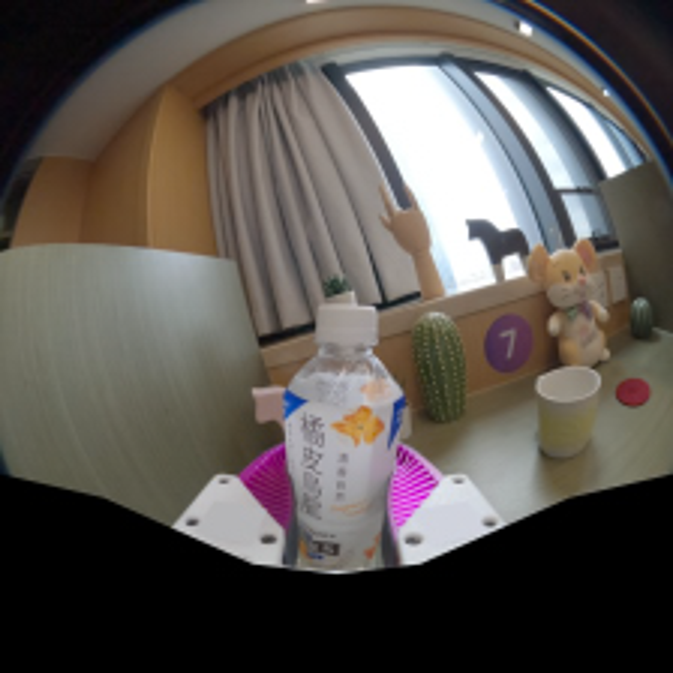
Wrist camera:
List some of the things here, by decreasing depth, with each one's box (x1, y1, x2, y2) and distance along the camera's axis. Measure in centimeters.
- gray curtain: [204, 63, 418, 336]; 75.6 cm
- wooden hand model: [379, 186, 445, 300]; 53.0 cm
- small potted plant: [324, 273, 358, 303]; 50.4 cm
- black horse figurine: [466, 219, 529, 282]; 47.7 cm
- purple round sign: [484, 315, 532, 373]; 43.6 cm
- green cactus: [412, 312, 466, 424]; 38.1 cm
- magenta plastic basket: [240, 445, 442, 538]; 9.7 cm

